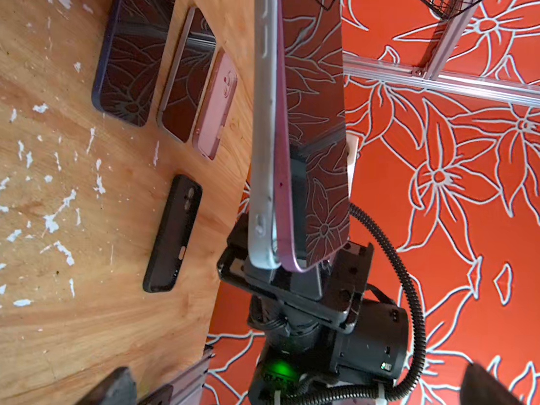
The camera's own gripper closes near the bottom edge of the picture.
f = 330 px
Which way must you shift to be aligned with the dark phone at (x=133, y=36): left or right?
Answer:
left
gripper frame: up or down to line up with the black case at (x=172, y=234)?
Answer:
down
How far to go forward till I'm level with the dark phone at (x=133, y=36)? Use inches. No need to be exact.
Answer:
approx. 11 inches
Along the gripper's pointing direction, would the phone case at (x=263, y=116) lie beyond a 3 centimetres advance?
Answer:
yes
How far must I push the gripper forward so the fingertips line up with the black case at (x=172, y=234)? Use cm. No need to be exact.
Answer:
approx. 33 centimetres
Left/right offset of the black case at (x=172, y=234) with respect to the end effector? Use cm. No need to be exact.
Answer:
left by 16 centimetres
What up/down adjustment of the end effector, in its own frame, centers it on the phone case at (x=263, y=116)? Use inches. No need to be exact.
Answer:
up by 2 inches
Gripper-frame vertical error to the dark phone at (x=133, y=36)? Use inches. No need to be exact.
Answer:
up by 3 inches
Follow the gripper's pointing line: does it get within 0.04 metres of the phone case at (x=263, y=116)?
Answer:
no
